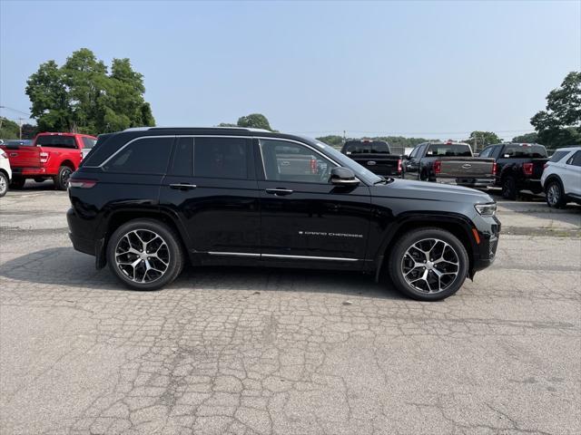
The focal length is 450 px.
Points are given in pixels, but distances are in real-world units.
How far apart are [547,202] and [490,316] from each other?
993cm

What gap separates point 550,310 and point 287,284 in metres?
2.83

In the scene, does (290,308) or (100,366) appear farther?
(290,308)

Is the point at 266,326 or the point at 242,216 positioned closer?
the point at 266,326

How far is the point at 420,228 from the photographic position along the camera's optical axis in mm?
4891

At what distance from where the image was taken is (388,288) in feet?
17.5

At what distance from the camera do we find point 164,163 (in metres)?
5.13

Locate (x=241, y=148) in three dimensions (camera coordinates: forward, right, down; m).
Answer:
(5.09, -0.55, -0.78)

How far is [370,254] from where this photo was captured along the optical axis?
16.1ft

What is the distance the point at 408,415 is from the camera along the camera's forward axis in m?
2.85

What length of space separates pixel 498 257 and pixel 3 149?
14882mm

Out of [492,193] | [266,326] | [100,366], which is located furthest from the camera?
[492,193]

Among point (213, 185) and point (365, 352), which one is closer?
point (365, 352)

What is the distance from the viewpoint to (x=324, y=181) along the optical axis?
16.1ft

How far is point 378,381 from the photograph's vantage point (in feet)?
10.6

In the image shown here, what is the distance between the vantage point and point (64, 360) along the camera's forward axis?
3.50 metres

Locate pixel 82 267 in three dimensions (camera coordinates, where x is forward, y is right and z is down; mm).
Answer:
(6051, -2790, 675)

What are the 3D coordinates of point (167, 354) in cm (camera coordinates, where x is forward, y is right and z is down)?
(361, -98, 110)

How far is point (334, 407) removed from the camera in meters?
2.93

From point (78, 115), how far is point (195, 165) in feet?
189

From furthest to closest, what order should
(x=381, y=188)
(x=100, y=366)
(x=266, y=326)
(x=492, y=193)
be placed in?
(x=492, y=193)
(x=381, y=188)
(x=266, y=326)
(x=100, y=366)

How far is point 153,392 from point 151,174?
2.71 meters

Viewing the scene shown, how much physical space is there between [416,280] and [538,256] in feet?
10.7
